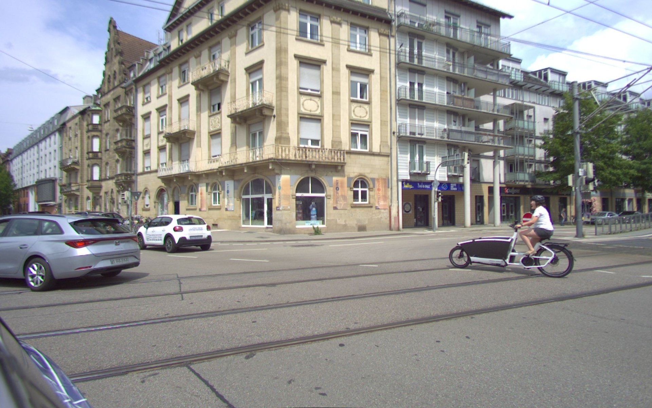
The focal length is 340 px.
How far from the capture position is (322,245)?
15.6 metres

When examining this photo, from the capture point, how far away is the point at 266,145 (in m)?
22.9

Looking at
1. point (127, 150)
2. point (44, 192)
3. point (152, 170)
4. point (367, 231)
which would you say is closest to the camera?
point (367, 231)

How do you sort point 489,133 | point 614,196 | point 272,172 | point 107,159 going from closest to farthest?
point 272,172 → point 489,133 → point 107,159 → point 614,196

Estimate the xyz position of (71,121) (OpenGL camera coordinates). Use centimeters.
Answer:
(-3802, 1203, -5169)

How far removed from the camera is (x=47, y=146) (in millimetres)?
64234

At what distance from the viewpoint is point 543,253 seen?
287 inches

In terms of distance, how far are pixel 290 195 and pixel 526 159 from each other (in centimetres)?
3021

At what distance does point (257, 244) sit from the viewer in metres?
17.6

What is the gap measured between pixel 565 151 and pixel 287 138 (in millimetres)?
29931

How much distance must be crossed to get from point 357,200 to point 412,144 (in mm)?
6864

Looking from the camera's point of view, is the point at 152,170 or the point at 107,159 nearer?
the point at 152,170

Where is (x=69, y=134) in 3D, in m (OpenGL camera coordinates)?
(-39.20, 10.39, -52.78)

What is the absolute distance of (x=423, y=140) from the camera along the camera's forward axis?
27123 millimetres

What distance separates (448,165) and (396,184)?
3944 millimetres

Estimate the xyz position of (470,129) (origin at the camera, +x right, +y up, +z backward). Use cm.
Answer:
(1269, 603, -2876)

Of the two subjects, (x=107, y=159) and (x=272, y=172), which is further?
(x=107, y=159)

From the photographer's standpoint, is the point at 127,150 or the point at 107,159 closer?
the point at 127,150

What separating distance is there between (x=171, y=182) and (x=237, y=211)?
10.6 metres

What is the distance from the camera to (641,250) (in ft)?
37.5

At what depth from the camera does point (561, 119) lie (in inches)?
1392

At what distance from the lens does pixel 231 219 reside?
2531 centimetres

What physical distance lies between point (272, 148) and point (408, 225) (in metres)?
15.4
